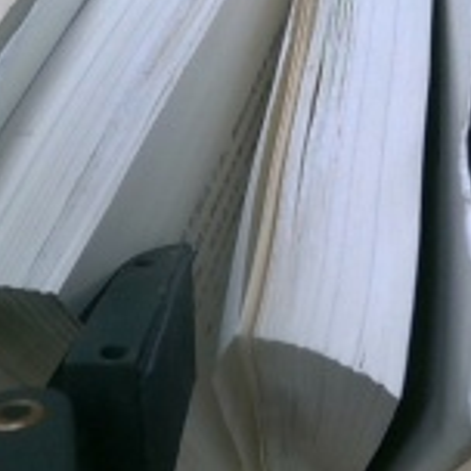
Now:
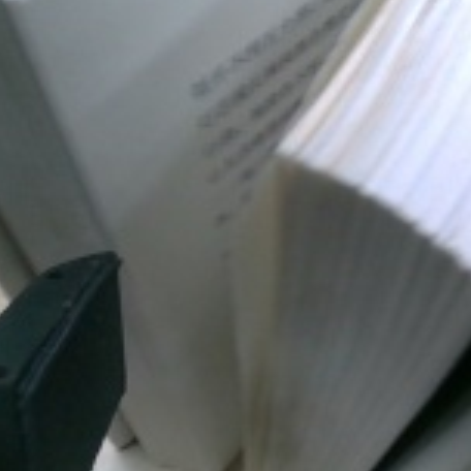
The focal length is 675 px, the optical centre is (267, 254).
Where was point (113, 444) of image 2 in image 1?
out of view
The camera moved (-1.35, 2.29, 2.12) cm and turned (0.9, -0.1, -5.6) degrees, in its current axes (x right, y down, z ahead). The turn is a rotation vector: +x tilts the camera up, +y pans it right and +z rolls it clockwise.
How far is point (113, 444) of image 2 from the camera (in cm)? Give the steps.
Match in image 1: out of view, so can't triangulate
Depth by eye ≈ 23.9 cm
